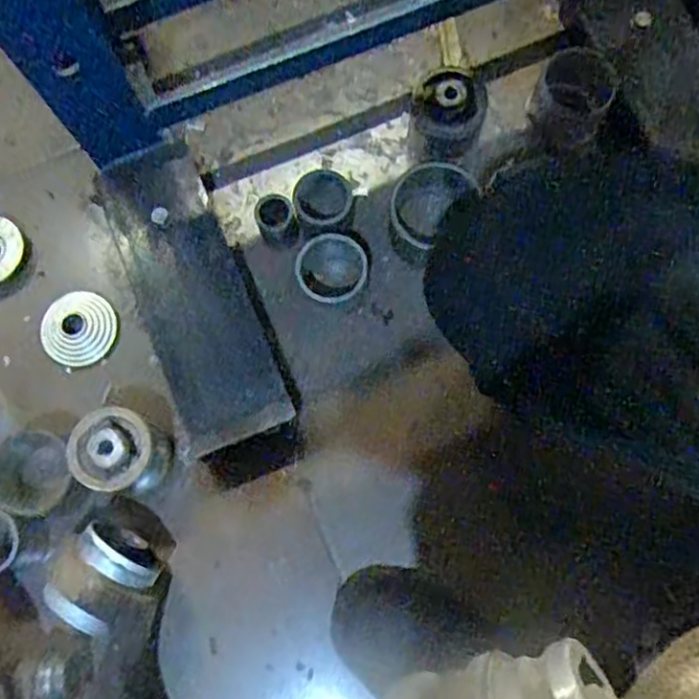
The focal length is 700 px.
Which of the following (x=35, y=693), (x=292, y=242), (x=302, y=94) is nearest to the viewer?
(x=35, y=693)

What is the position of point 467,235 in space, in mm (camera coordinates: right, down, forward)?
(114, -111, 677)

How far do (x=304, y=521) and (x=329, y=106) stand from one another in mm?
452

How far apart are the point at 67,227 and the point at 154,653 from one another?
44.4cm

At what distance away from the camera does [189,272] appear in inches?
27.17

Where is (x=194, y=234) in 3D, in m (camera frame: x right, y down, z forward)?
(-0.154, -0.115, 0.695)

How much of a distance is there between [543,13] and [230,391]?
1.676 ft

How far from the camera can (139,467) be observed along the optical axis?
0.606 metres

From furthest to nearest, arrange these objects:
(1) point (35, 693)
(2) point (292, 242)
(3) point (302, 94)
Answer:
(3) point (302, 94), (2) point (292, 242), (1) point (35, 693)

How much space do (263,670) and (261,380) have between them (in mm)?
261

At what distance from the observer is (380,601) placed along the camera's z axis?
647 mm

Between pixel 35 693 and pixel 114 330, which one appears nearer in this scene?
pixel 35 693

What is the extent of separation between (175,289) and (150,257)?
0.043 meters

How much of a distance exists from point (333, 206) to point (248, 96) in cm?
18.5

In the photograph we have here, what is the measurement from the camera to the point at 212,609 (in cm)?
63.4

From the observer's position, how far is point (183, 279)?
69.2 cm

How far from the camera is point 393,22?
30.86 inches

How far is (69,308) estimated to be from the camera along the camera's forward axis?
2.359ft

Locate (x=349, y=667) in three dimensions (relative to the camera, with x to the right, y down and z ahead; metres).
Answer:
(0.000, 0.286, 0.628)

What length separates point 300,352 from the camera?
0.678 m

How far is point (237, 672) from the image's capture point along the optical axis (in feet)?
2.042

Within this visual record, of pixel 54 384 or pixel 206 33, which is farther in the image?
pixel 206 33
